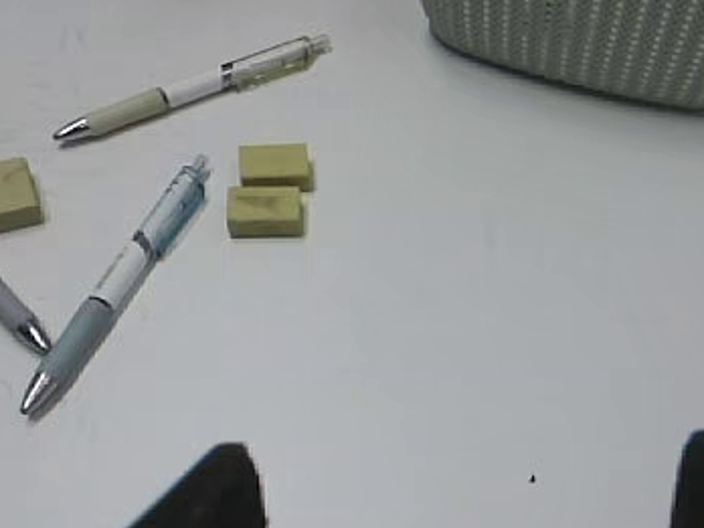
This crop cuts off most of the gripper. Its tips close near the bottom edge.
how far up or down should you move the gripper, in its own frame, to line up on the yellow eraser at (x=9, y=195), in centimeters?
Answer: down 5.9
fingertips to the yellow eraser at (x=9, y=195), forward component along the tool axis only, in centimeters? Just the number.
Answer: 31.2
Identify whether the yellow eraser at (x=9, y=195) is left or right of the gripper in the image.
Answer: left
